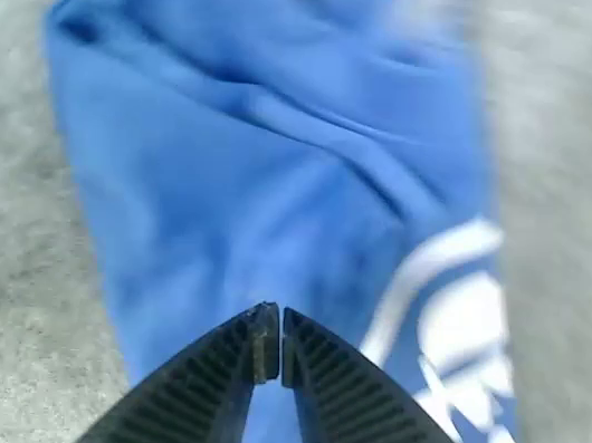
[request] Tell me how far into the scene the blue shirt at x=282, y=170 sits, measured from the camera. No need to be exact.
[reply] Around 146 mm
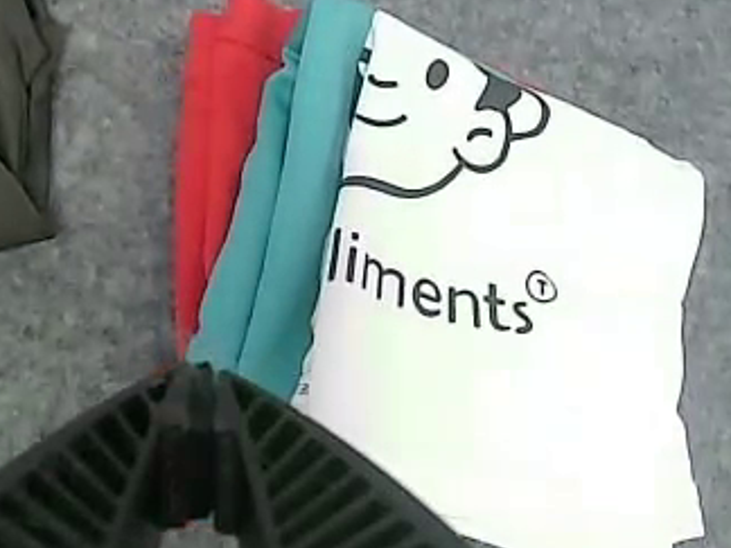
[request] Tell me how far into the scene the white printed shirt at x=526, y=341 sits, measured from the camera. No need to be exact.
[reply] Around 349 mm
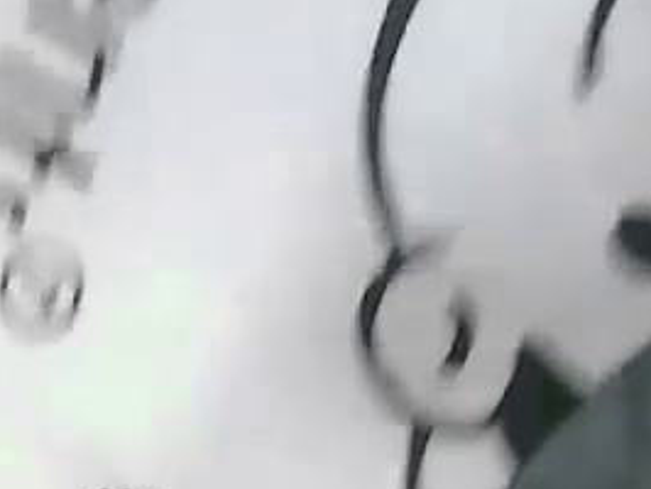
[request] Tell me how far into the scene the point at x=72, y=138 sits, measured from the camera. No need to be exact.
[reply] Around 167 mm
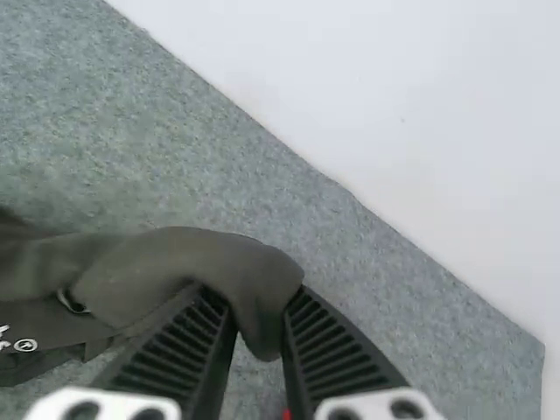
[request] Tell me how far into the scene the point at x=304, y=76 sits, measured from the camera. No need to be exact.
[reply] Around 425 mm
